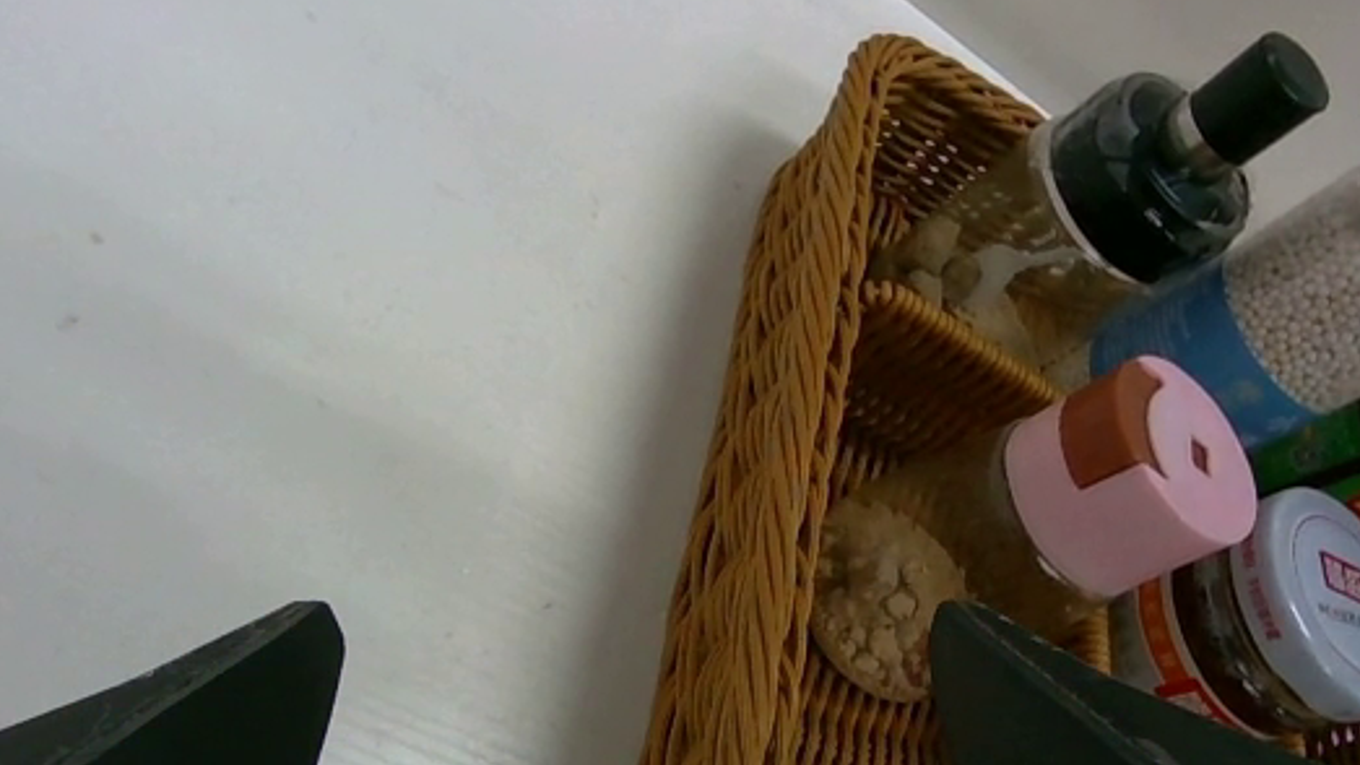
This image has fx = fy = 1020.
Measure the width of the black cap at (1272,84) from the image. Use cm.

2.2

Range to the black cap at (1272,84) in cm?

25.2

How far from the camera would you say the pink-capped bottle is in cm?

21.3

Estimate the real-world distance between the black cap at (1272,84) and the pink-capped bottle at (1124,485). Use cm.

12.3

